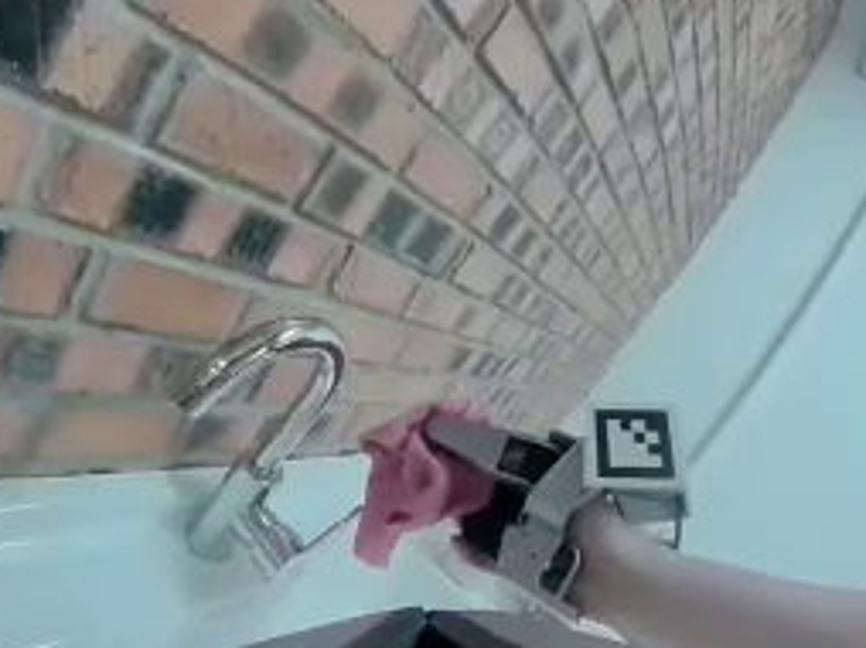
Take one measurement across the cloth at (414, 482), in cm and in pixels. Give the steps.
Physical size ≈ 8.6 cm
Edges: (381, 428), (439, 521)
Size in pixels = √((439 − 381)² + (521 − 428)²) = 110 px
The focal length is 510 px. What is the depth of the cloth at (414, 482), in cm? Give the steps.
Distance from the camera = focal length × physical size ÷ size in pixels = 510 × 8.6 ÷ 110 = 39.9 cm
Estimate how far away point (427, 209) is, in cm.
47.1
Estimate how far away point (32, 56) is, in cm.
18.6
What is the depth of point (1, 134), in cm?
19.7
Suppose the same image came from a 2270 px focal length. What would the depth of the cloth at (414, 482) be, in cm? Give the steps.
Distance from the camera = focal length × physical size ÷ size in pixels = 2270 × 8.6 ÷ 110 = 177.5 cm
